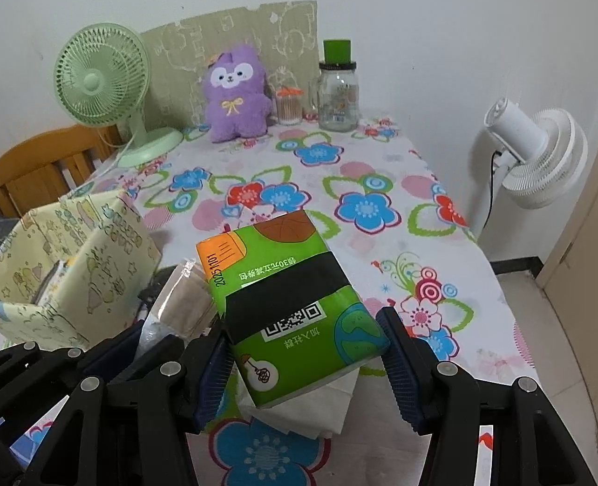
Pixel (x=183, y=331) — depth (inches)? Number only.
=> 5.1
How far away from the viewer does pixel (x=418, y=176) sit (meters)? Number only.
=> 0.405
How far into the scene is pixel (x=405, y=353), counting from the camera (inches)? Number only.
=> 3.3
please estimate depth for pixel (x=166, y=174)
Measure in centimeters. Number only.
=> 47.6
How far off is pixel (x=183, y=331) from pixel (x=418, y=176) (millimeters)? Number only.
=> 394
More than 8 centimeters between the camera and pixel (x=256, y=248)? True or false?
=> true
